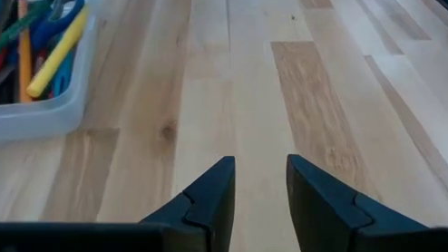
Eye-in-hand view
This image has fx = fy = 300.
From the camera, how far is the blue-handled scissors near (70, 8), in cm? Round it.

30 centimetres

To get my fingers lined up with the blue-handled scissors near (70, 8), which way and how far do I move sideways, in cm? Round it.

left: 18 centimetres

